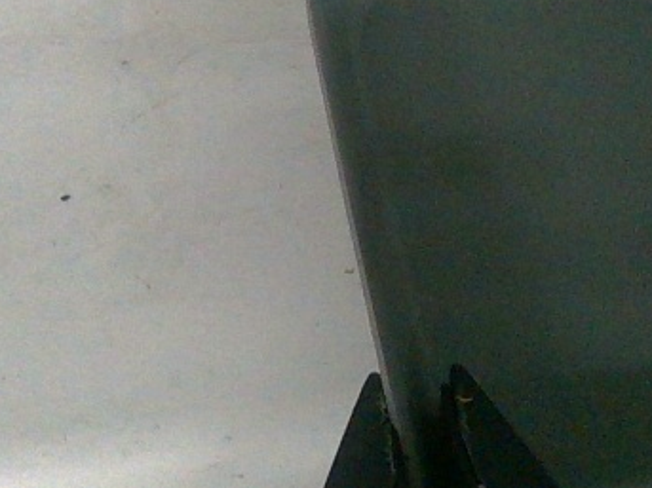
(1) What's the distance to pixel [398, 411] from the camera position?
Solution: approx. 9 cm
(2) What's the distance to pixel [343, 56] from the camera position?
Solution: approx. 14 cm
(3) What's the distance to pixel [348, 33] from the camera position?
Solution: approx. 14 cm
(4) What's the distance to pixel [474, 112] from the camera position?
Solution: approx. 13 cm
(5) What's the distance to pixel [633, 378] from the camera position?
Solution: approx. 11 cm
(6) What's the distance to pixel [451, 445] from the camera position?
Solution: approx. 9 cm
